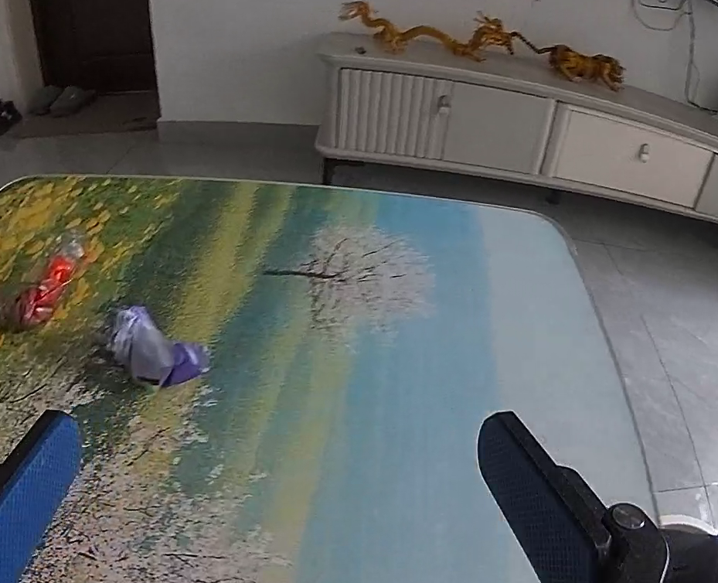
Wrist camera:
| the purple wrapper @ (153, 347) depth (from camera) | 23.8 centimetres |
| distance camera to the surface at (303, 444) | 23.5 centimetres |
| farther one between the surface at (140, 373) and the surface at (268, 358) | the surface at (268, 358) |
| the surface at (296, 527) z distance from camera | 19.9 centimetres |
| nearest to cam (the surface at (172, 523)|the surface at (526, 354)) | the surface at (172, 523) |
